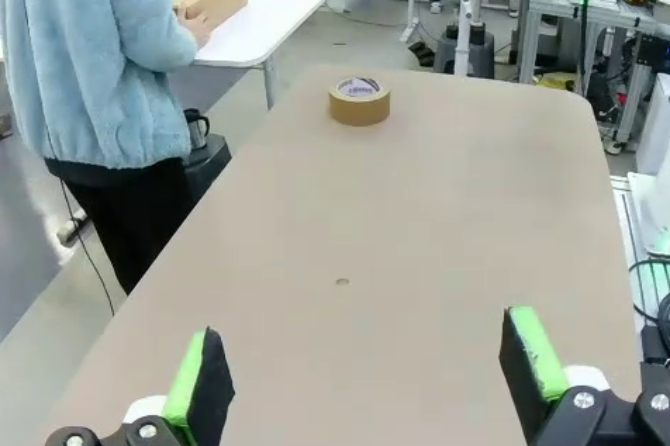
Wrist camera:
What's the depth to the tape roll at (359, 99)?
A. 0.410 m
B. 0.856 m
B

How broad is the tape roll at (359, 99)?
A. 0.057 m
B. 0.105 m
B

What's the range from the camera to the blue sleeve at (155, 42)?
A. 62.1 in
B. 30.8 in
B

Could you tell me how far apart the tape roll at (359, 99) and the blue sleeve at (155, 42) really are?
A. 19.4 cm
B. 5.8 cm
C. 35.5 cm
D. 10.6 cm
C

